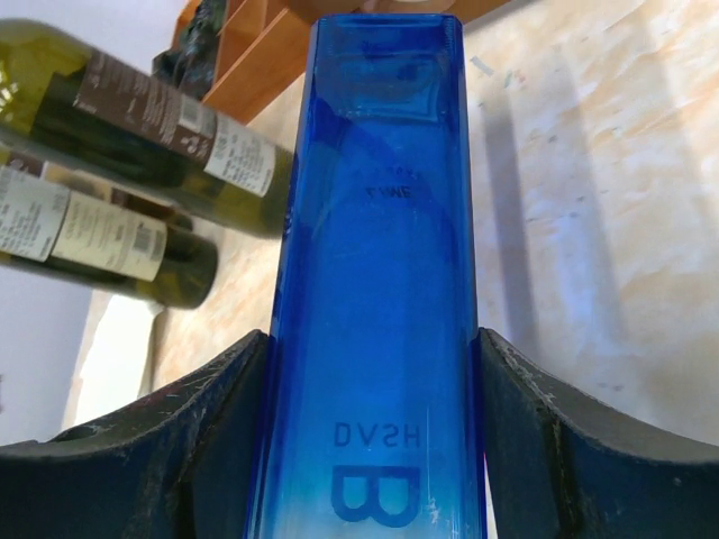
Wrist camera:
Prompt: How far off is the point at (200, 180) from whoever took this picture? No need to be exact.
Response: 33 cm

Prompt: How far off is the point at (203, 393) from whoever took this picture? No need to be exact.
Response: 9 cm

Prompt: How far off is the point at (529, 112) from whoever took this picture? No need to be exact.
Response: 24 cm

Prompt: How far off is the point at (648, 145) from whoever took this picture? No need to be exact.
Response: 19 cm

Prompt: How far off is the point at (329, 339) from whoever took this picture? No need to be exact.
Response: 13 cm

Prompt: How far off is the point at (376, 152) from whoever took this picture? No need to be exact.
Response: 16 cm

